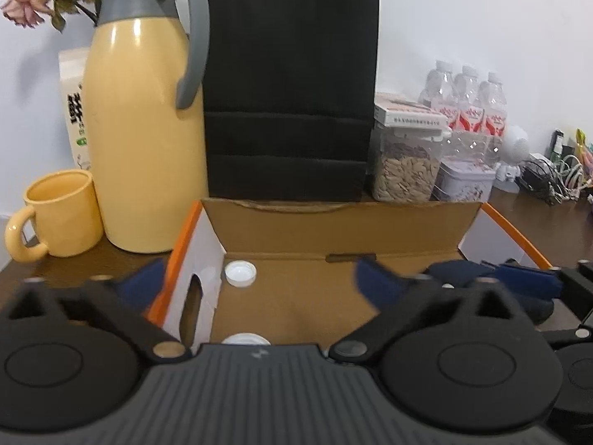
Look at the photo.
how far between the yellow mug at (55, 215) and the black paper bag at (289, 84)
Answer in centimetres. 33.2 centimetres
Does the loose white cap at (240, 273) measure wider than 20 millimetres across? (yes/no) yes
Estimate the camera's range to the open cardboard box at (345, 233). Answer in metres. 0.312 metres
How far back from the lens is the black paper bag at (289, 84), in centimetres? 39.8 centimetres
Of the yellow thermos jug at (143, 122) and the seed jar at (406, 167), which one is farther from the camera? the seed jar
